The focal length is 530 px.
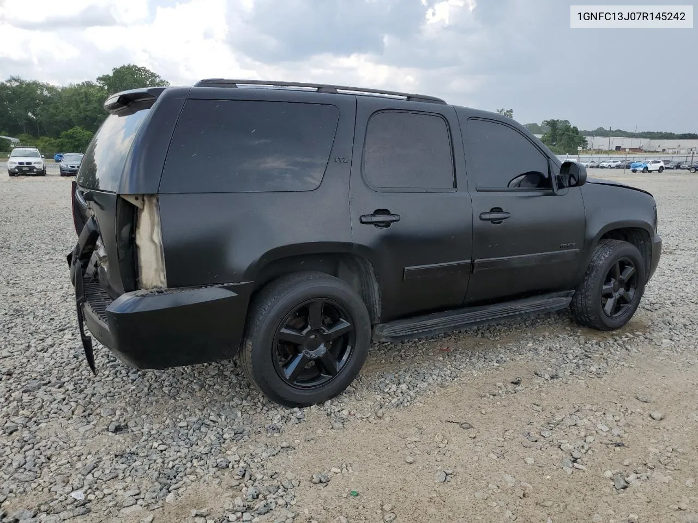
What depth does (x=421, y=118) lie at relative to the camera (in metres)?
3.62

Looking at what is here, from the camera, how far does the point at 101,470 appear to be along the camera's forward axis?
103 inches

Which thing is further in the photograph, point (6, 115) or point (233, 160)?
point (6, 115)

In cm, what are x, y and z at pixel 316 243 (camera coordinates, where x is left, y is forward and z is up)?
(19, 311, 10)

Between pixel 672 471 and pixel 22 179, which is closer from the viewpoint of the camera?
pixel 672 471

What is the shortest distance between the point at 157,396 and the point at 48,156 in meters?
60.3

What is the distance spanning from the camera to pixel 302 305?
10.2 feet

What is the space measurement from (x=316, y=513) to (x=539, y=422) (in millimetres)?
1501

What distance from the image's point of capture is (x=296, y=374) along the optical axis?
10.5ft

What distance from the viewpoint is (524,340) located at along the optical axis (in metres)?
4.46

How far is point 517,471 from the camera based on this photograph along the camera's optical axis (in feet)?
8.70

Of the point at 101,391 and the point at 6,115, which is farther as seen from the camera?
the point at 6,115

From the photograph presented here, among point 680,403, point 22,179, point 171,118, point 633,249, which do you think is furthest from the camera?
point 22,179

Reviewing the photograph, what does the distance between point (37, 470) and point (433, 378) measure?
242cm

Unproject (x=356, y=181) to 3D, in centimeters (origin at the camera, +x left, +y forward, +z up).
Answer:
(-5, 328, 50)

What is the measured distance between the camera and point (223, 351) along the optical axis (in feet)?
9.84

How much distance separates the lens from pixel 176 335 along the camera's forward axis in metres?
2.80

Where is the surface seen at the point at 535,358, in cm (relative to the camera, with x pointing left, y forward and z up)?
(-144, 408, -75)

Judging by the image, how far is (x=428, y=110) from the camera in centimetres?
366

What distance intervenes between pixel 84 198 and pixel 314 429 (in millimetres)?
1974

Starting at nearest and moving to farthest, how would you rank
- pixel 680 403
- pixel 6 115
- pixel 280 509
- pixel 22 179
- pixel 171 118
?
pixel 280 509 < pixel 171 118 < pixel 680 403 < pixel 22 179 < pixel 6 115

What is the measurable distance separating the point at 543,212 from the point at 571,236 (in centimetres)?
36

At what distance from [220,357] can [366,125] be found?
1694 millimetres
